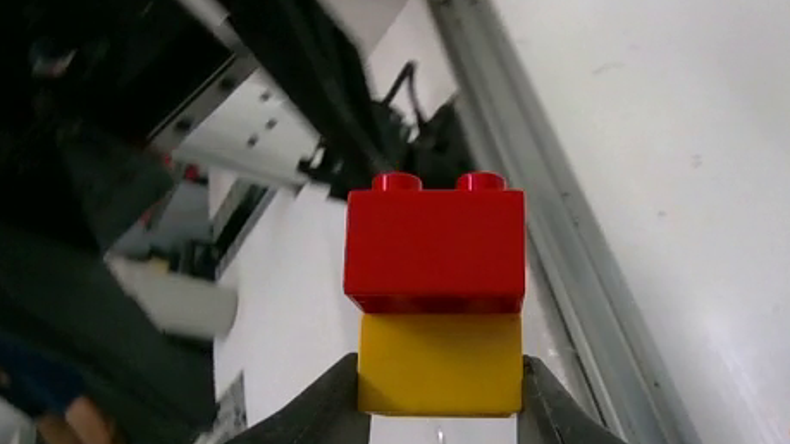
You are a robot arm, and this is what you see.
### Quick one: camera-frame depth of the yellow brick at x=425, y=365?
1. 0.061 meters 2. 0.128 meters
2

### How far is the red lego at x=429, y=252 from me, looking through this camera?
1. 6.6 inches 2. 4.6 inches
2

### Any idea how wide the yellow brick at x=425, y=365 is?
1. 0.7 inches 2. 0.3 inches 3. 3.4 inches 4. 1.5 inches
1

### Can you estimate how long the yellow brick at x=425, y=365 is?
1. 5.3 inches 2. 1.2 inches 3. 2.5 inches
2

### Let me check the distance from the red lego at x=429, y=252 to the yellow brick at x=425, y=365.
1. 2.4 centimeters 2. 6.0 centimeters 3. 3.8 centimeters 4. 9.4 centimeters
1

